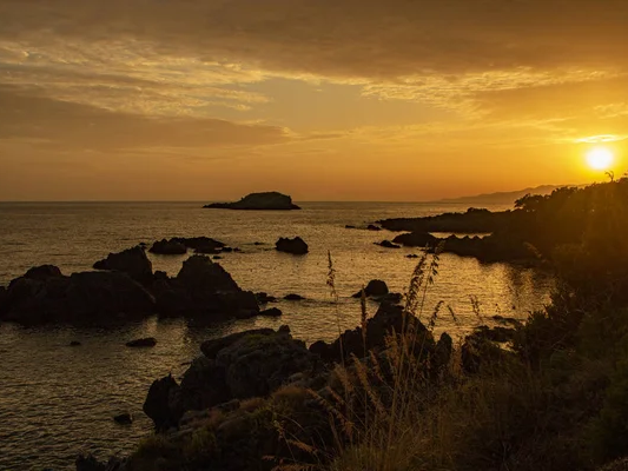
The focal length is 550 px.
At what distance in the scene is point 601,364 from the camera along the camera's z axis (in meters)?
8.02

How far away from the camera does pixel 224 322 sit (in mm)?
45700

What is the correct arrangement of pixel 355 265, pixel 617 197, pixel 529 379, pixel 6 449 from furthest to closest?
1. pixel 355 265
2. pixel 6 449
3. pixel 617 197
4. pixel 529 379

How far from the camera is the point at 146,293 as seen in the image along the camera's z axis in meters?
51.2

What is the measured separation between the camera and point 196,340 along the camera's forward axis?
130 feet

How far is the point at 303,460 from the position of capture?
10784 mm

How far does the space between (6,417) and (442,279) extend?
48.7 m

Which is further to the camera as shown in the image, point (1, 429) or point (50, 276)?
point (50, 276)

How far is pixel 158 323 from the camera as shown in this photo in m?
46.2

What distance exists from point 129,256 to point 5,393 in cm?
3315

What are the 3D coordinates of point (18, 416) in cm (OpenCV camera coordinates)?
(-1349, 826, 2525)

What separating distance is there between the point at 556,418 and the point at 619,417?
1.36 metres

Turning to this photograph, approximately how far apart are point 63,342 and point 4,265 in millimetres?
43692

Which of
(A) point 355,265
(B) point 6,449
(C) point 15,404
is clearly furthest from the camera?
(A) point 355,265

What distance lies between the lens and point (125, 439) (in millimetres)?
22593

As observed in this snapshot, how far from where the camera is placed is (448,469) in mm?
5384

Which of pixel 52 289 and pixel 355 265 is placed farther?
pixel 355 265

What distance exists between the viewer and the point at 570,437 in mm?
6314

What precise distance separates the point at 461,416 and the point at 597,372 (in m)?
2.58

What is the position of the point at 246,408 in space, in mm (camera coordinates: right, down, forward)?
(-1764, 4535, 14447)

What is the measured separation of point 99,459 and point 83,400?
24.4 ft

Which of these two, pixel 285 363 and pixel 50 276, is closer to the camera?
pixel 285 363

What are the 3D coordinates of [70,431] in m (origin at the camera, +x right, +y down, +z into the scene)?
(-10.41, 8.38, 23.60)
